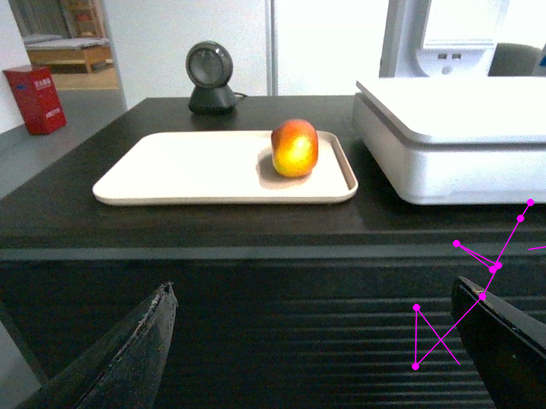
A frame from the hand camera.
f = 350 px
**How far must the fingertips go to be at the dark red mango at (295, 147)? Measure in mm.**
around 317 millimetres

